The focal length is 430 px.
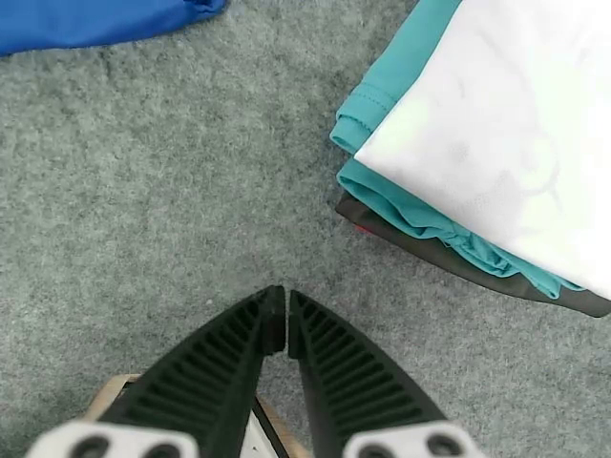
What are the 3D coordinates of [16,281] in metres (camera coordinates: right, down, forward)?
(-0.157, 0.028, 0.226)

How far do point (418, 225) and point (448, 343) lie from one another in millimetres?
99

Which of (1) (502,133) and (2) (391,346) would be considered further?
(2) (391,346)

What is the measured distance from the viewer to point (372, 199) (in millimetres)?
212

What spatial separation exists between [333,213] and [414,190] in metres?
0.07

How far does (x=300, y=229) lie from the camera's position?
0.804 ft

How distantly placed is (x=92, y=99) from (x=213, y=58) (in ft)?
0.21

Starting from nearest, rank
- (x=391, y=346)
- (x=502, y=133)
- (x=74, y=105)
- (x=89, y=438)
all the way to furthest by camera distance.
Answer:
1. (x=89, y=438)
2. (x=502, y=133)
3. (x=74, y=105)
4. (x=391, y=346)

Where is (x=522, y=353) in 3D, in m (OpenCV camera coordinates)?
(0.132, 0.079, 0.274)

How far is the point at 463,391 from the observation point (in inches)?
10.67

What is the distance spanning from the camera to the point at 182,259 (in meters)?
0.24

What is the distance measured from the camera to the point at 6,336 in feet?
0.75

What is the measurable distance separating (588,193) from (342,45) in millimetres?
143

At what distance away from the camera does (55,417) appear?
9.30 inches

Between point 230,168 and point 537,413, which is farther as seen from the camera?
point 537,413

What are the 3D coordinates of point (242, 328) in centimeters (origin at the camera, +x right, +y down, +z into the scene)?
(-1.9, 2.6, 11.1)

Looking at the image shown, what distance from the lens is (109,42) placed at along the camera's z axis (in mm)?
219

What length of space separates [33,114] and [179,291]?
0.382 feet

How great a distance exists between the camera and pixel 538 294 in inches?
8.97

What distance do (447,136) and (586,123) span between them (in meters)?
0.06

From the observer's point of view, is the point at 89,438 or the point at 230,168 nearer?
the point at 89,438

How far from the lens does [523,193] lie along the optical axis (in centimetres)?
17.9

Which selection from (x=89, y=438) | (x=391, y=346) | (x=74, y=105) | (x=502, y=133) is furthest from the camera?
(x=391, y=346)
